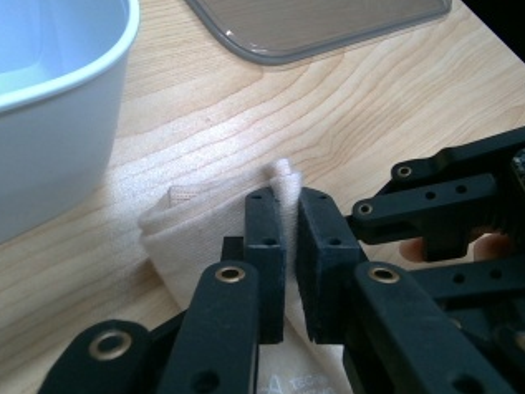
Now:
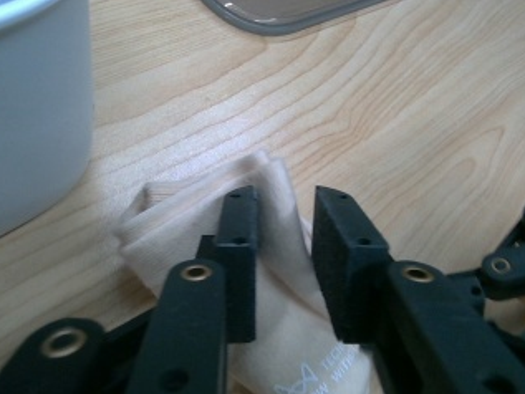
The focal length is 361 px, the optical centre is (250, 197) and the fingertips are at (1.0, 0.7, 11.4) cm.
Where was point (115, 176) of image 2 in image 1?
[125, 183]
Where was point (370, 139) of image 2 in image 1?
[347, 164]
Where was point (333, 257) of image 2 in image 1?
[307, 258]
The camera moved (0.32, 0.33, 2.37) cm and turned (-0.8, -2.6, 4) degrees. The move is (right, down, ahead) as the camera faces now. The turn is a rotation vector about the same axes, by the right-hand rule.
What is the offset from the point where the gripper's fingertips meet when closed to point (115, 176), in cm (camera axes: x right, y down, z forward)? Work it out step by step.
In image 1: (125, 183)
Lens distortion: small
Without the rotation = (125, 183) rotated by (0.8, 2.6, -4) degrees = (142, 186)
Shift in x = 142 − 115 = 27 px
Pixels from centre = 142 − 250 = -108 px
Depth = (focal length × move right − pixels from centre × move ahead) ÷ shift = (361 × 0.32 − (-108) × 2.37) ÷ 27 = (115.52 − (-255.96)) ÷ 27 = 371.48 ÷ 27 = 13.8 cm
Right of the camera = (x − centre x) × depth ÷ focal length = (115 − 250) × 13.8 ÷ 361 = -5.2 cm
Down from the camera = (y − centre y) × depth ÷ focal length = (176 − 197) × 13.8 ÷ 361 = -0.8 cm
From the fingertips = (right, down, depth) − fingertips = (-5.2, -0.8, 13.8) − (1.0, 0.7, 11.4) = (-6.2, -1.5, 2.4) cm
Is that point where the fingertips would close? no
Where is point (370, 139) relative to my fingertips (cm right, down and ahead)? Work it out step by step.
In image 1: (347, 164)
Lens distortion: small
Without the rotation = (347, 164) rotated by (0.8, 2.6, -4) degrees = (362, 151)
Shift in y = 151 − 139 = 12 px
Pixels from centre = 151 − 197 = -46 px
Depth = (focal length × move down − pixels from centre × move ahead) ÷ shift = (361 × 0.33 − (-46) × 2.37) ÷ 12 = (119.13 − (-109.02)) ÷ 12 = 228.15 ÷ 12 = 19.0 cm
Right of the camera = (x − centre x) × depth ÷ focal length = (370 − 250) × 19.0 ÷ 361 = 6.3 cm
Down from the camera = (y − centre y) × depth ÷ focal length = (139 − 197) × 19.0 ÷ 361 = -3.1 cm
From the fingertips = (right, down, depth) − fingertips = (6.3, -3.1, 19.0) − (1.0, 0.7, 11.4) = (5.3, -3.8, 7.6) cm
Is that point where the fingertips would close? no
